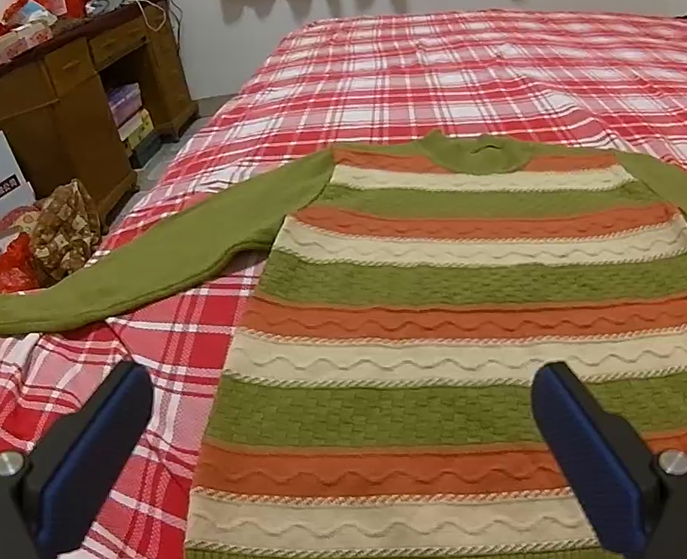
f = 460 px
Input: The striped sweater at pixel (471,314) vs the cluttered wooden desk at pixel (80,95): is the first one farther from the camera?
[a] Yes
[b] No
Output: [b] No
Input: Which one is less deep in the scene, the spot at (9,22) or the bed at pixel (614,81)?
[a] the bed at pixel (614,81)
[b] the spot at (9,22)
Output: [a] the bed at pixel (614,81)
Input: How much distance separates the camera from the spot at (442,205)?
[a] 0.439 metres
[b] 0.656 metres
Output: [a] 0.439 metres
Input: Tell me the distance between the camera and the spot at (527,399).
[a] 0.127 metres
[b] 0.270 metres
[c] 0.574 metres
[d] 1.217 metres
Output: [b] 0.270 metres
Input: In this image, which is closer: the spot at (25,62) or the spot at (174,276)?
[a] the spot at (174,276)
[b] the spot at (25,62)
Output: [a] the spot at (174,276)
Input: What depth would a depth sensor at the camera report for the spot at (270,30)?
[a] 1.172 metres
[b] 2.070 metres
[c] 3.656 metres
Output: [b] 2.070 metres
